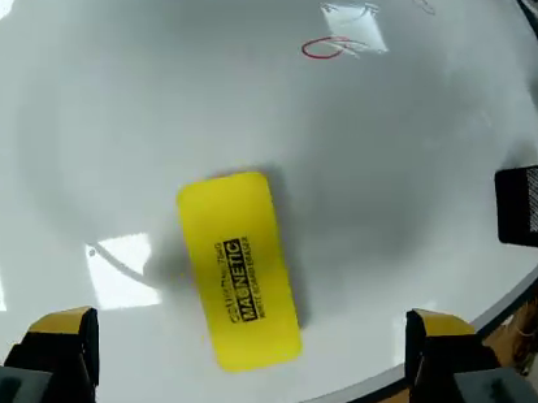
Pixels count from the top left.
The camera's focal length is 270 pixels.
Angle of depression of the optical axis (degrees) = 81
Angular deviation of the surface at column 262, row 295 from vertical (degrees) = 89
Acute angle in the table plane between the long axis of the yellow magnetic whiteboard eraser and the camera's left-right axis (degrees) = 78
